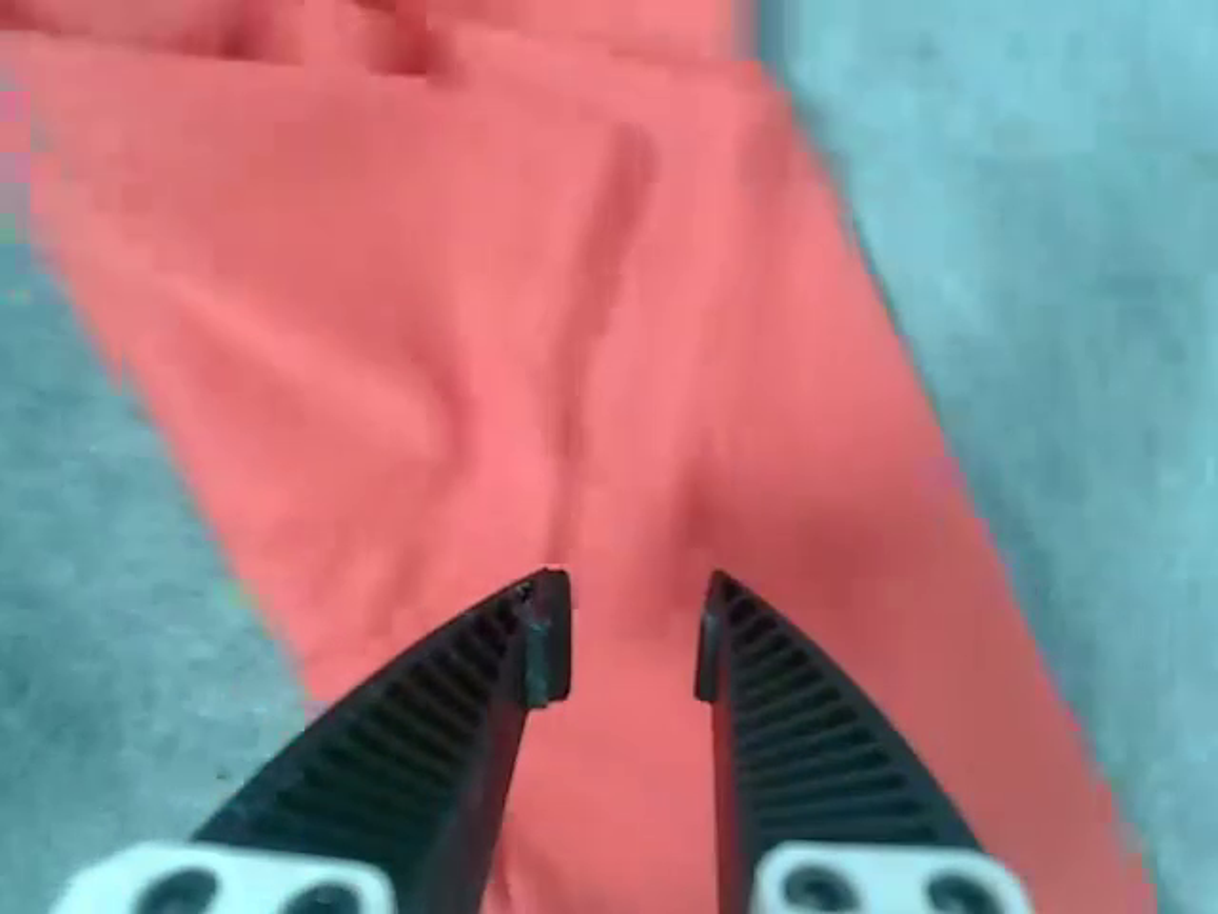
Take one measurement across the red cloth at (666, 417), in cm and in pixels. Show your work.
True size ≈ 13.6 cm
Endpoints: (261, 603), (886, 317)
Size in the image = √((886 − 261)² + (603 − 317)²) = 687 px
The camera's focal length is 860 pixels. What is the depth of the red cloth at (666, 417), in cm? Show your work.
Distance = focal length × true size / size in the image = 860 × 13.6 / 687 = 17.0 cm
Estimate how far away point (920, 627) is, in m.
0.18
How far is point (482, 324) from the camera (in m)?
0.16
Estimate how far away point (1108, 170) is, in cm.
15.8
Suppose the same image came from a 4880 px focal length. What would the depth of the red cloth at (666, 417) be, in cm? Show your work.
Distance = focal length × true size / size in the image = 4880 × 13.6 / 687 = 96.6 cm
